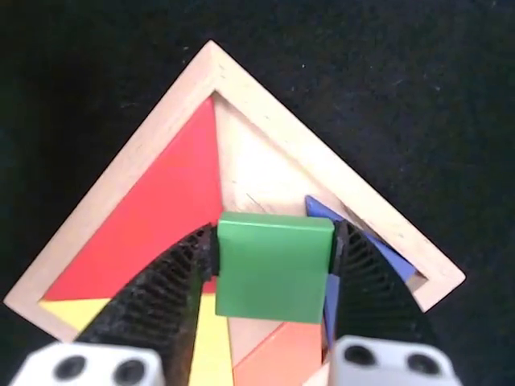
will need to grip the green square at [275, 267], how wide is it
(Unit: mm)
Edge to edge, the green square at [275, 267] spans 36 mm.
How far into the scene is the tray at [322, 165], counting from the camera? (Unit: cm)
The depth of the tray at [322, 165] is 12.4 cm.
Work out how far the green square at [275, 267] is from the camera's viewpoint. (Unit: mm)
The distance from the camera to the green square at [275, 267] is 120 mm.
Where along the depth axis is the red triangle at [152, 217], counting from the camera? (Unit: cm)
Along the camera's viewing axis, the red triangle at [152, 217] is 12.5 cm out.
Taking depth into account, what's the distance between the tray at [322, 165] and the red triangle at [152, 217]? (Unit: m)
The actual distance between the tray at [322, 165] and the red triangle at [152, 217] is close to 0.060 m.
